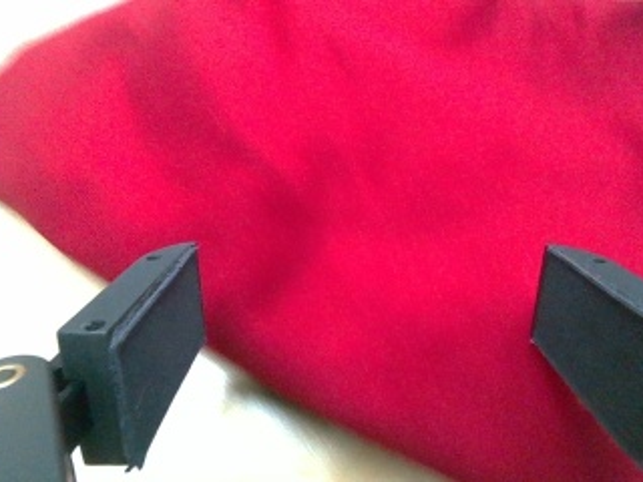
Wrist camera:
For the point at (378,356) versus the point at (216,181), the deeper object is the point at (216,181).
For the point at (129,432) versus the point at (19,262), the deeper object is the point at (19,262).
The point at (541,225) has a depth from the camera of 15.8cm.
Measured point to point, the point at (541,225) and the point at (547,147) are 3.8cm apart.
Seen from the camera, the point at (607,205) lies at a depth of 16.3cm.
The point at (547,147) lies at roughly 17.4cm from the camera.
